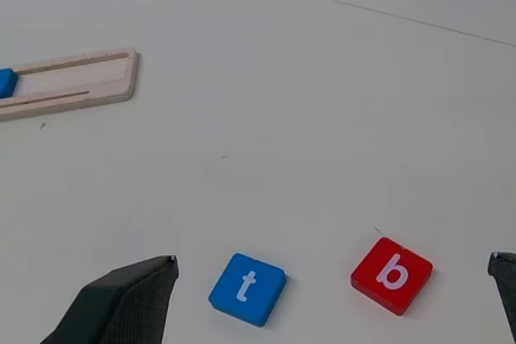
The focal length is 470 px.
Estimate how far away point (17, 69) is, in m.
0.385
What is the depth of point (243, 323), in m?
0.243
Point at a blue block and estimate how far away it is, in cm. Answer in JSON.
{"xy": [250, 285], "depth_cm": 24.6}
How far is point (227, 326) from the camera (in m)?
0.243
